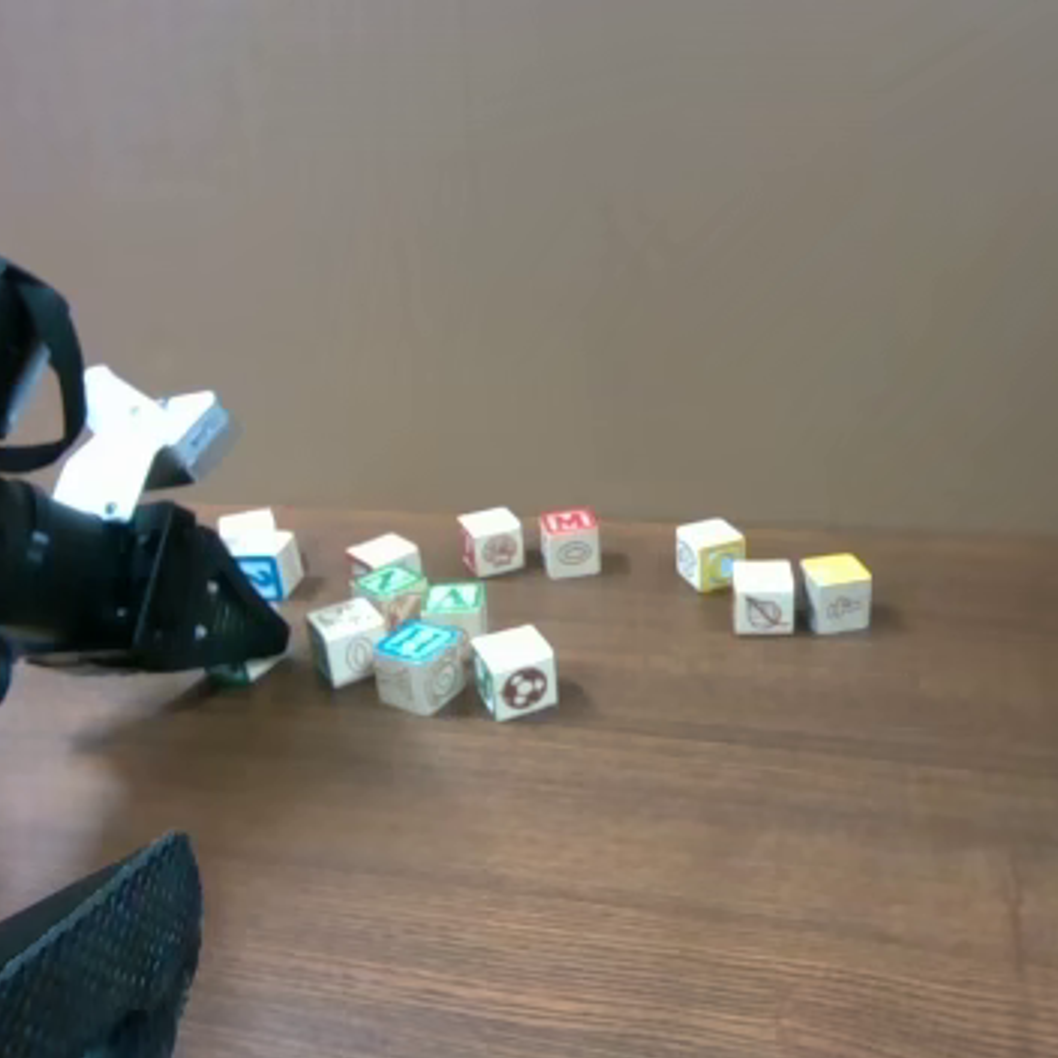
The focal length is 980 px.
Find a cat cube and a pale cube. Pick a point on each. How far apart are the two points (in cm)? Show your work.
Cat cube: pixel (837, 572), depth ~ 50.8 cm
Pale cube: pixel (350, 626), depth ~ 46.8 cm
Gap across the image ~ 24.2 cm
Depth gap = 50.8 - 46.8 = 4.0 cm
Distance = sqrt(gap across the image**2 + depth gap**2) = sqrt(24.2**2 + 4.0**2) = 24.5 cm
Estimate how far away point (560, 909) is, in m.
0.343
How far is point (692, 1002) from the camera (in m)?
0.306
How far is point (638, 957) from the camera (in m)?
0.323
